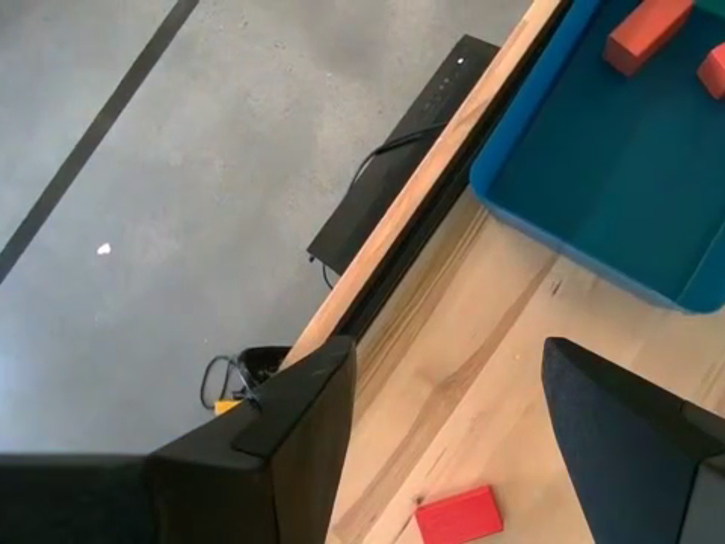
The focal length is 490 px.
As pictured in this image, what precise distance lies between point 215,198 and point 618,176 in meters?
1.280

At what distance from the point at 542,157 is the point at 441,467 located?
0.261 meters

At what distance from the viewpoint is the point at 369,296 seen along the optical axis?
1.309 ft

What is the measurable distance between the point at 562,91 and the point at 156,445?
1421 mm

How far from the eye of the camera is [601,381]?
0.078 metres

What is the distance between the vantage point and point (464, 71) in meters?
1.267

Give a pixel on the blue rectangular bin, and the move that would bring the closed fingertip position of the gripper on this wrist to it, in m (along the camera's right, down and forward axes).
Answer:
(638,227), offset (0.192, -0.055, 0.251)

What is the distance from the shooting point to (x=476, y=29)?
1.316m

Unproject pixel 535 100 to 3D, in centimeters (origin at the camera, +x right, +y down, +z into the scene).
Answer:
(14.1, -13.9, 38.5)

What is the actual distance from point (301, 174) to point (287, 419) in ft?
4.524

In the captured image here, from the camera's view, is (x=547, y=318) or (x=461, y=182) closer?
(x=547, y=318)

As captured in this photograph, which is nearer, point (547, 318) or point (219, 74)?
point (547, 318)

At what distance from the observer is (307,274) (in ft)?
4.457

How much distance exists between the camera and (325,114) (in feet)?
4.639

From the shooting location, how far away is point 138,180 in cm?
156.4

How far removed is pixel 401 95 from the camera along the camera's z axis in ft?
4.440

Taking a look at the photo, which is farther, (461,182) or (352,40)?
(352,40)

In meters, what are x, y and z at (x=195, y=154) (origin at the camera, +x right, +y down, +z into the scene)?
(-0.493, -0.349, 1.519)
